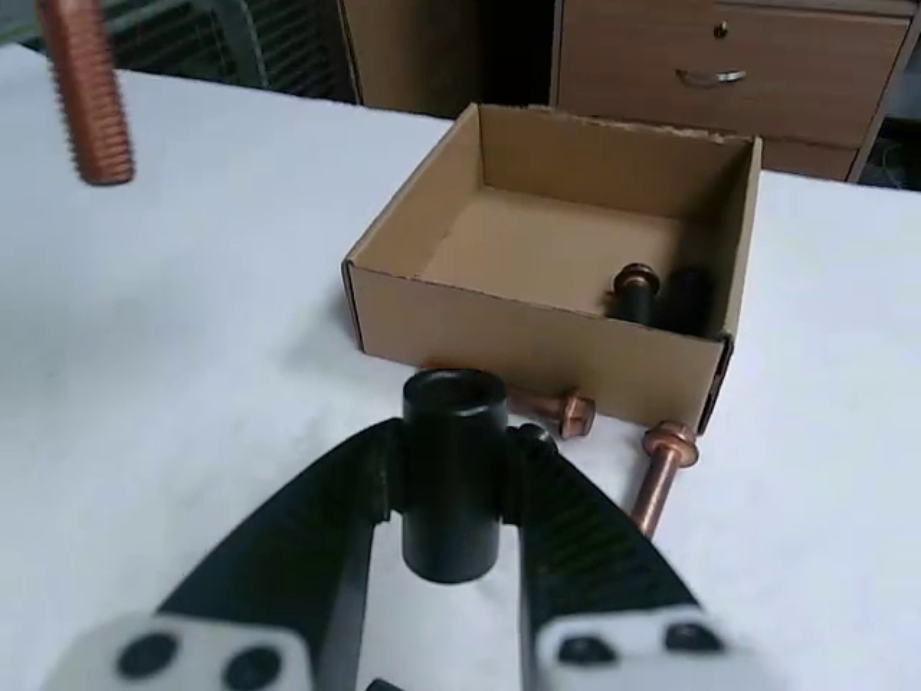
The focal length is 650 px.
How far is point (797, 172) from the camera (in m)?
1.102
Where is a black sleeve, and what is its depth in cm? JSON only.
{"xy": [454, 497], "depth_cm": 12.8}
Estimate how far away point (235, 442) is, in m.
0.265
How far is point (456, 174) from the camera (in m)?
0.356
